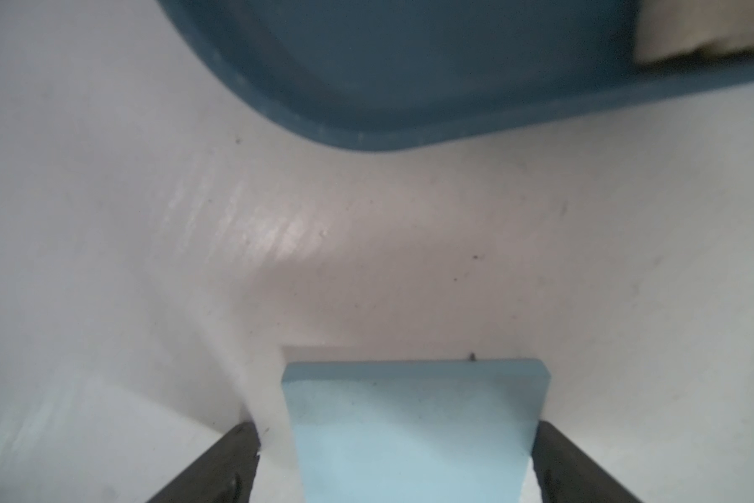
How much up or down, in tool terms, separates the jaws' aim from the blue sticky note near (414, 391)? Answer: About 0.018 meters up.
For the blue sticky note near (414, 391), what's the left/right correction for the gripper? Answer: 0.010 meters right, roughly.
